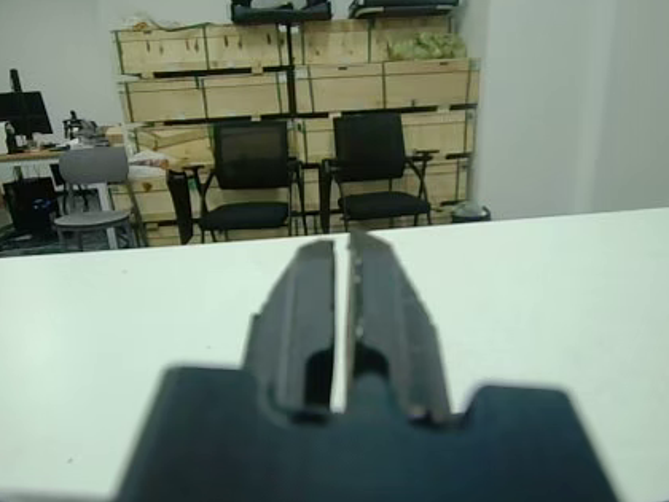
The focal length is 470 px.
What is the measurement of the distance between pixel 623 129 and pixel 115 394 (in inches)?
112.12

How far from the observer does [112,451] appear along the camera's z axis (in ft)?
0.863

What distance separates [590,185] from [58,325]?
2.803 m

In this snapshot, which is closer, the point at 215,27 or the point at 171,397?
the point at 171,397

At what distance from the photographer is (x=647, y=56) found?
2.407 m

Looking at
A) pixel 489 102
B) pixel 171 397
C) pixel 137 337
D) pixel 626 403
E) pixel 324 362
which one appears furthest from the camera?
pixel 489 102

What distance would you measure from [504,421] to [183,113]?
3.207 metres

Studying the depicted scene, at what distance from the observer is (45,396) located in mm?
325

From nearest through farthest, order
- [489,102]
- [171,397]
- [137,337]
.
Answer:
[171,397], [137,337], [489,102]

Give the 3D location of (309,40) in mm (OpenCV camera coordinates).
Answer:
(-148, -1255, 2932)

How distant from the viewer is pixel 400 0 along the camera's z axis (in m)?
2.766

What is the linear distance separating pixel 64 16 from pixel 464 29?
3284 millimetres

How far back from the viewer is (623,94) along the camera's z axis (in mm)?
2482

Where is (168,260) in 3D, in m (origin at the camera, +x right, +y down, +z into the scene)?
(-0.215, 0.013, 0.608)

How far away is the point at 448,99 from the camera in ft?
9.290

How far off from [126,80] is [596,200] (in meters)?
2.833

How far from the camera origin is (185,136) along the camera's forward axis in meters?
2.981

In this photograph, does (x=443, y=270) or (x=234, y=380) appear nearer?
(x=234, y=380)

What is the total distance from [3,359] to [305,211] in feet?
8.486

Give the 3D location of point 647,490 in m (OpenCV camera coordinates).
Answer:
(0.151, 0.115, 0.217)

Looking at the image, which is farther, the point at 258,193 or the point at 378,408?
the point at 258,193

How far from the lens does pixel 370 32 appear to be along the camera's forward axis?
2.878m

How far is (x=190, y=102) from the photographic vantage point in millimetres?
2981
